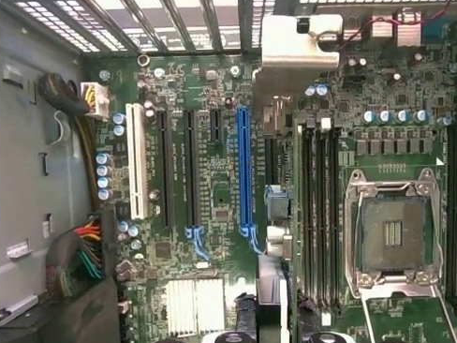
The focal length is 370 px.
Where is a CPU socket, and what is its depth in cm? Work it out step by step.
Location: (391, 235)
Edge pixels: (343, 233), (439, 232)
Span in the image = √((439 − 343)² + (233 − 232)²) = 96 px
Actual span ≈ 7.5 cm
Distance from the camera = focal length × actual span / span in the image = 370 × 7.5 / 96 = 28.9 cm
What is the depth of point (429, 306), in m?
0.298
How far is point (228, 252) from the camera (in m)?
0.292
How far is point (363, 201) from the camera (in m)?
0.289
